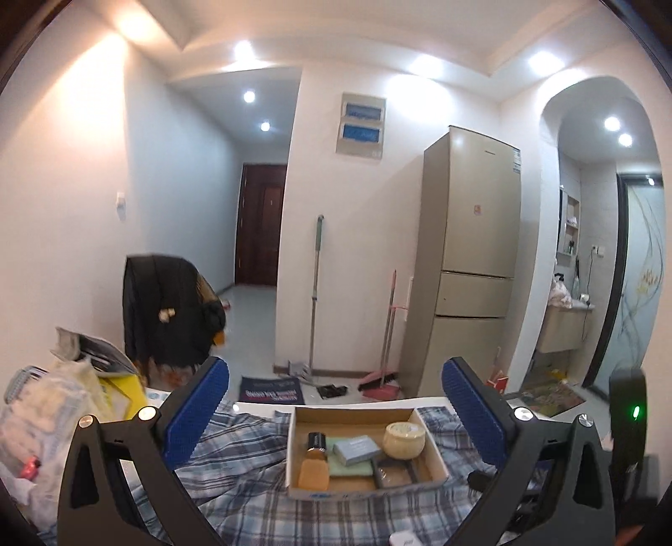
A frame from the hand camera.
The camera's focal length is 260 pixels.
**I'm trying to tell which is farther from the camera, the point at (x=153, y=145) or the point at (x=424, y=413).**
the point at (x=153, y=145)

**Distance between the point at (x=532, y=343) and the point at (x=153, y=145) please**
11.3 feet

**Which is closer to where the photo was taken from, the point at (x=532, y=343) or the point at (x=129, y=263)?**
the point at (x=129, y=263)

